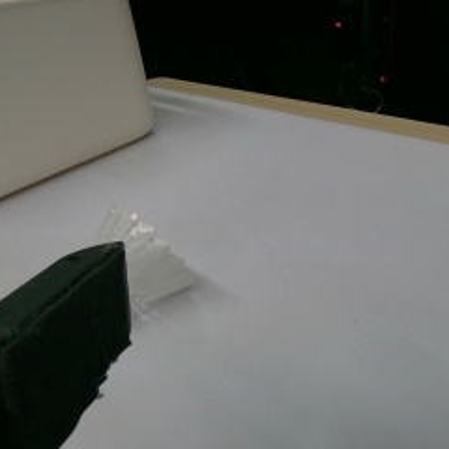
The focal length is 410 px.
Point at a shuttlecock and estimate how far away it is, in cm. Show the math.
Pixel: (144, 255)
Edges: (122, 212), (166, 295)
Apparent size = sqrt((166 - 122)^2 + (295 - 212)^2) = 94 px
Actual size: about 5.4 cm
Distance from the camera = focal length * actual size / apparent size = 410 * 5.4 / 94 = 23.6 cm
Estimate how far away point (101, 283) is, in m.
0.079
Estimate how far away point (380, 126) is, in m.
0.422
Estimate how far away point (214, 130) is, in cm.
44.6
